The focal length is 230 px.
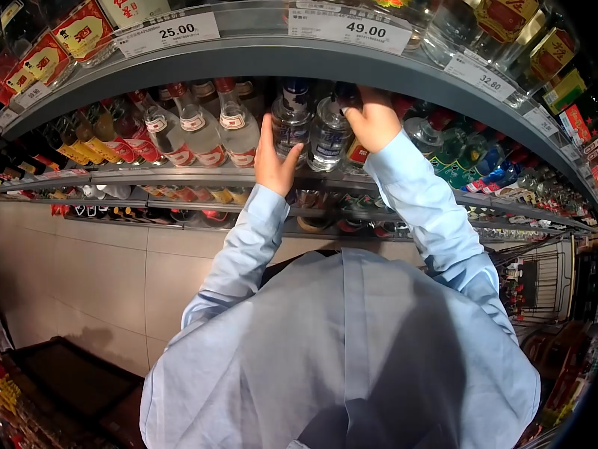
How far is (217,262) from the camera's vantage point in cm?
35.5

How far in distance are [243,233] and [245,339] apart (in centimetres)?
18.9

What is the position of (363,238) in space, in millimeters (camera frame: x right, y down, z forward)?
(340, 70, 1170)

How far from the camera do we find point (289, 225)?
1245 millimetres

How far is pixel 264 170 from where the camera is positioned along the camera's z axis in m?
0.348

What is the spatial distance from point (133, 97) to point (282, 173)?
0.905 feet

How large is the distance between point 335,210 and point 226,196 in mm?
388

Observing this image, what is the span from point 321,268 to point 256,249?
137mm

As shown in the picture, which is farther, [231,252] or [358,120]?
[231,252]

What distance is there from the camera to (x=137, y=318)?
1.170 m

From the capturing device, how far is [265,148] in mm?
345

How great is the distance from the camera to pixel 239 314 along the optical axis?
8.25 inches

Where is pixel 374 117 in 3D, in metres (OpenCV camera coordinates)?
(0.093, -0.125, 0.242)

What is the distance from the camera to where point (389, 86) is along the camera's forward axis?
0.228 metres

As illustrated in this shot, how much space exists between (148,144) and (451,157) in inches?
24.25

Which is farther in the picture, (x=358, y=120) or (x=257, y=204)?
(x=257, y=204)

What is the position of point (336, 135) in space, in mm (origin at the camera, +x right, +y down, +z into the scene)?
(64, -142, 351)

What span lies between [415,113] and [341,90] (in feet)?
0.622

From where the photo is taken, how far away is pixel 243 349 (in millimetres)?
179

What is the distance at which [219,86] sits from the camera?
257mm
